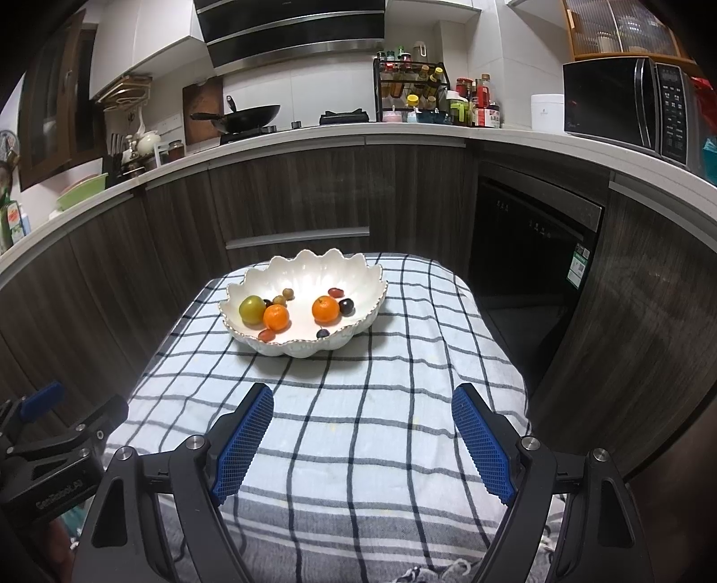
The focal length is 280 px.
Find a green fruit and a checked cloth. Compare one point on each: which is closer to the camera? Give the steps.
Green fruit: at (252, 308), depth ≈ 43.3 cm
Checked cloth: at (362, 485), depth ≈ 23.9 cm
Comparison: 23.9 < 43.3
Closer: checked cloth
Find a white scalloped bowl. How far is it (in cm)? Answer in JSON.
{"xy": [309, 274], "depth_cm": 55.6}
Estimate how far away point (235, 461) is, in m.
0.071
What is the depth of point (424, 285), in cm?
54.0
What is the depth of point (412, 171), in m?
0.872
